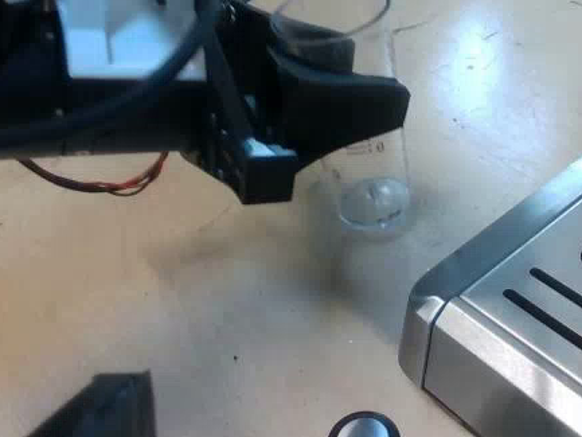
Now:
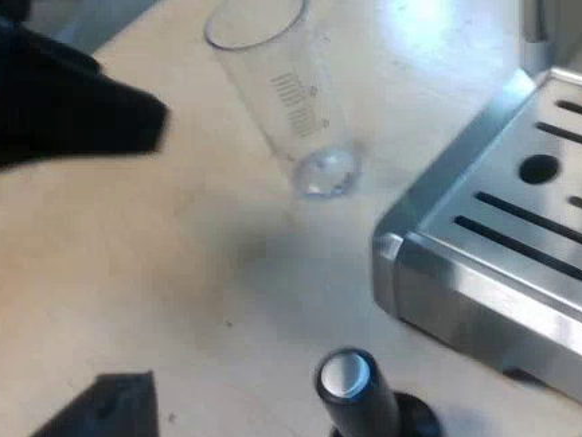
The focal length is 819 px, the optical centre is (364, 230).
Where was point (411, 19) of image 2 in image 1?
[479, 80]
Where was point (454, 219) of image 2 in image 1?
[504, 292]
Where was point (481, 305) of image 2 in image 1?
[521, 393]
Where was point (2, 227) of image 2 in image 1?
[17, 209]
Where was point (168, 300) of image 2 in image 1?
[175, 319]
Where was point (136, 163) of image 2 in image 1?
[169, 170]
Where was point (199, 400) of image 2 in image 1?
[188, 433]
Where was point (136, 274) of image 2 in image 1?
[147, 285]
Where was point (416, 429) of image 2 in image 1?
out of view
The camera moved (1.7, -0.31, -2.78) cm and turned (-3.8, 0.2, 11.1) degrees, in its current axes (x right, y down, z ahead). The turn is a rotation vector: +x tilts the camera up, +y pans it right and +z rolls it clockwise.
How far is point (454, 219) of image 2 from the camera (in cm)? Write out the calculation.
Same point in image 1: (504, 292)
Lens distortion: small
With the camera's turn undone = (504, 292) rotated by (3.8, -0.2, -11.1) degrees = (505, 210)
Shift in x = 505 - 454 = 51 px
Pixels from centre = 505 - 364 = 141 px
Depth = (focal length * move right - pixels from centre * move ahead) / shift = (819 * 1.7 - 141 * (-2.78)) / 51 = (1392.3 - (-391.98)) / 51 = 1784.28 / 51 = 35.0 cm
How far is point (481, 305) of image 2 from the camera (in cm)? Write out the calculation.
Same point in image 1: (521, 393)
Lens distortion: small
With the camera's turn undone = (521, 393) rotated by (3.8, -0.2, -11.1) degrees = (539, 305)
Shift in x = 539 - 481 = 58 px
Pixels from centre = 539 - 364 = 175 px
Depth = (focal length * move right - pixels from centre * move ahead) / shift = (819 * 1.7 - 175 * (-2.78)) / 58 = (1392.3 - (-486.5)) / 58 = 1878.8 / 58 = 32.4 cm
